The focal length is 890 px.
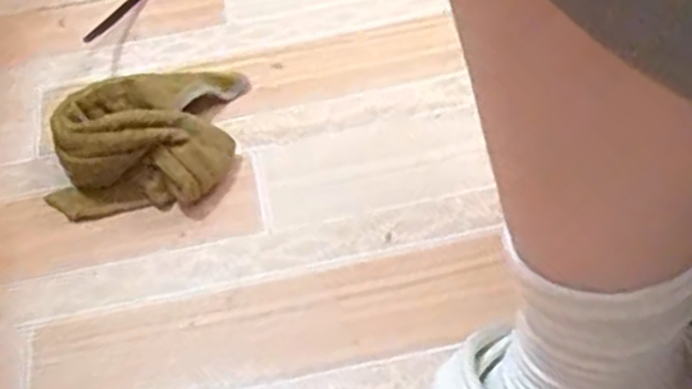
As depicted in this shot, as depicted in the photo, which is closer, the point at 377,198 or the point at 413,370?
the point at 413,370

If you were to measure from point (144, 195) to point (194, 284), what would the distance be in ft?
0.242

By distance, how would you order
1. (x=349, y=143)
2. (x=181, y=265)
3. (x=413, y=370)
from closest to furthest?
1. (x=413, y=370)
2. (x=181, y=265)
3. (x=349, y=143)

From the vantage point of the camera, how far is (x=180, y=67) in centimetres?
63.4

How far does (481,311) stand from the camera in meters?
0.471

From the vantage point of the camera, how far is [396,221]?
528 mm

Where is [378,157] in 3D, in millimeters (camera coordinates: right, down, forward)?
(21, -24, 566)

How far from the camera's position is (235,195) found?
55.3cm

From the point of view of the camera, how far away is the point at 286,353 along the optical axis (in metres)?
0.477

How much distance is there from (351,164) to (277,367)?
150 mm

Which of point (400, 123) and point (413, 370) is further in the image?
point (400, 123)

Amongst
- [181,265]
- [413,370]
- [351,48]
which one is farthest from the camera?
[351,48]

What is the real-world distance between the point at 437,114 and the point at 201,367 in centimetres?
22.5

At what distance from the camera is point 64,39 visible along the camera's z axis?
671 mm

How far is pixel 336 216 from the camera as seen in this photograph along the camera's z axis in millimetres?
536

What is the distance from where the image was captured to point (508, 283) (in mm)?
478

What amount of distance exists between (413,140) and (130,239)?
0.618ft

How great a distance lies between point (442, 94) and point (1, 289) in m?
0.302

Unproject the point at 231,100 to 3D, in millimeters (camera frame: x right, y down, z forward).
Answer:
(-79, -64, 610)

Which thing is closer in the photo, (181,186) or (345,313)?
(345,313)

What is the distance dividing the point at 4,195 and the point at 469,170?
0.980ft

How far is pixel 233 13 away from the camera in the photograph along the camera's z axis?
0.675 m

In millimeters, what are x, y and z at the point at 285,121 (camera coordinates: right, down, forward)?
(-41, -49, 595)
